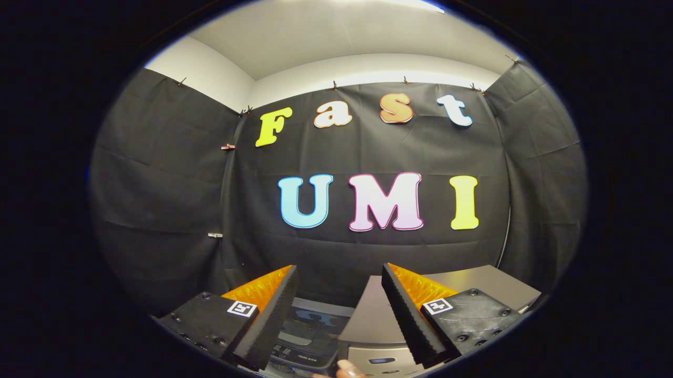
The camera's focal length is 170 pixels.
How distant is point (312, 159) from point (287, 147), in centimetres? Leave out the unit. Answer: 19.4
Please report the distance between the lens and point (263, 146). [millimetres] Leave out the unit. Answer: 980
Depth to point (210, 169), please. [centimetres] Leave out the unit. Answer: 88.4
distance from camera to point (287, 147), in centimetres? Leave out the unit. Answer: 92.2
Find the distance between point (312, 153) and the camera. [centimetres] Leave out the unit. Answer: 87.2
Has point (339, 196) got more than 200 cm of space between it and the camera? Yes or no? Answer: no
